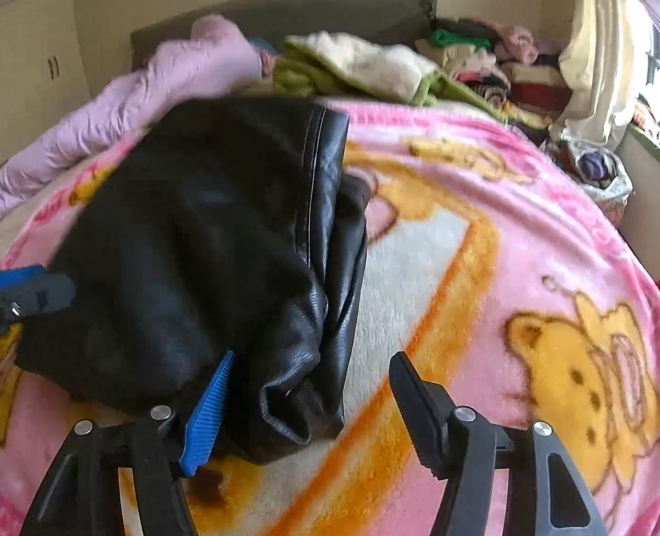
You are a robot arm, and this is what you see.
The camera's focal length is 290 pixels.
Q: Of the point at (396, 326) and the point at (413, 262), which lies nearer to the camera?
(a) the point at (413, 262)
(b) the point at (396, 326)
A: b
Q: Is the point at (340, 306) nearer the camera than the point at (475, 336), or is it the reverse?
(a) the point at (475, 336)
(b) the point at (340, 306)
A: b
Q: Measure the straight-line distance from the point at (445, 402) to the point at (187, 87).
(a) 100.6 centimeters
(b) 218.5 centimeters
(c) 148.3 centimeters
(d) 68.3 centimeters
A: a
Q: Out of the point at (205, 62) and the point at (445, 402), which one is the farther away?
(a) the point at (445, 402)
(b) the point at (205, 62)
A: b
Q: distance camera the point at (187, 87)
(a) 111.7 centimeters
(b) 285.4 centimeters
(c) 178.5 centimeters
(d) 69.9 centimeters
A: d
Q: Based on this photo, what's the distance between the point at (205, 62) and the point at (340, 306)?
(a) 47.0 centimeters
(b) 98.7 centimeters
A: b
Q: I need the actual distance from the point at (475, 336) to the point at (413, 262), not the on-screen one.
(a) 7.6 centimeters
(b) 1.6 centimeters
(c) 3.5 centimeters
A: a
